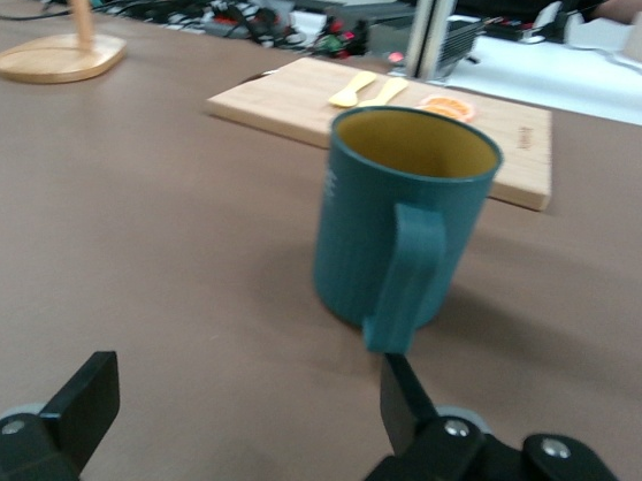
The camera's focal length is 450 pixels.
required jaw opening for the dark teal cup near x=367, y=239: 7 centimeters.
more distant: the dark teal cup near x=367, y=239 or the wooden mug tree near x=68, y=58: The wooden mug tree.
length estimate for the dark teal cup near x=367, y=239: 12 centimeters.
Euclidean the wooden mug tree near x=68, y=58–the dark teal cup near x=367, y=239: 53 centimeters.
